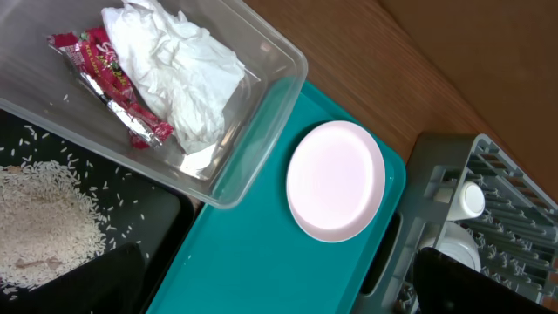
Q: Say how far the tool tip is from the plate near [336, 174]. I need it in mm. Answer in JSON.
A: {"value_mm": 366}
Q: How far should you strafe to line up with the red snack wrapper near [90, 51]? I need it in mm. Answer in JSON. Use signs: + is right.
A: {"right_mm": -184}
Q: Relative to the claw's center line in the wrist camera, how far up or down is the red snack wrapper near [90, 51]? I need it in mm. Answer in JSON. Positive means down.
A: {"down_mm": -45}
Q: Approach-axis distance from fingertips to the red snack wrapper near [90, 51], please. I need it in mm. Answer in JSON.
A: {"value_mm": 218}
